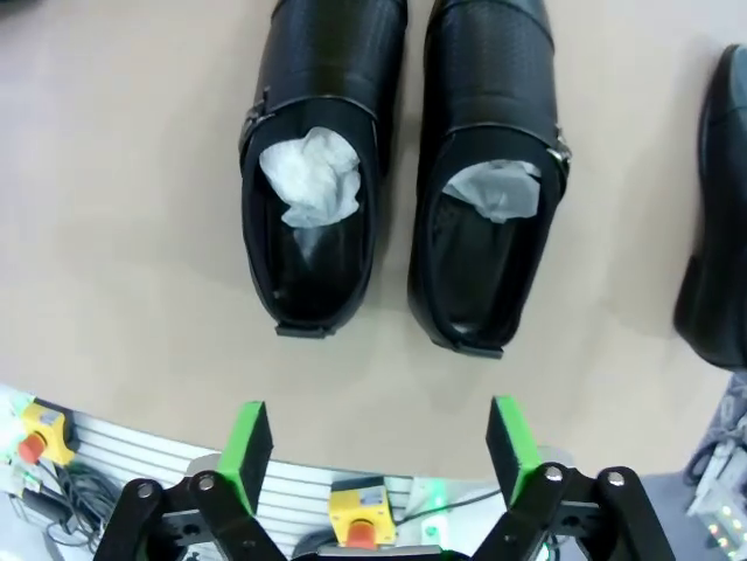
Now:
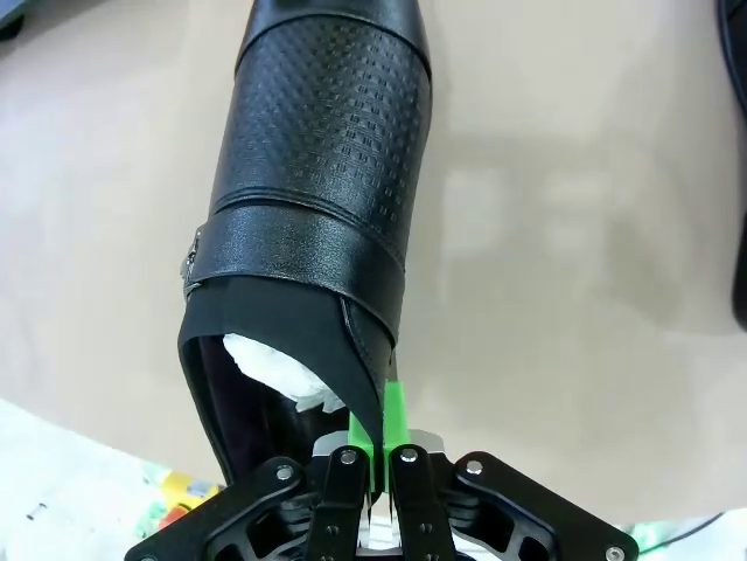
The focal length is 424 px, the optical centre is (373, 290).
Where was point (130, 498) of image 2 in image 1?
out of view
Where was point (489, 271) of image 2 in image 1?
[197, 244]
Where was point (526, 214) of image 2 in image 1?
[222, 204]
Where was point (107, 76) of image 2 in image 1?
out of view
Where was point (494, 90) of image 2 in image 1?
[207, 112]
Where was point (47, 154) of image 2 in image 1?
out of view
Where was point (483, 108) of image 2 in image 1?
[198, 125]
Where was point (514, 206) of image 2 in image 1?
[213, 197]
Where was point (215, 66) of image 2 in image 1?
[46, 88]
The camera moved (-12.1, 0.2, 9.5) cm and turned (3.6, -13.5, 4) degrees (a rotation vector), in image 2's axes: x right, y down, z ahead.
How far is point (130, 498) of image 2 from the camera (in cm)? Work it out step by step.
Match in image 1: out of view, so can't triangulate
Depth ≈ 46.2 cm
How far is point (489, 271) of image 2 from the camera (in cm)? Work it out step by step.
Match in image 1: (197, 244)
Lens distortion: too large to triangulate
Depth ≈ 22.2 cm
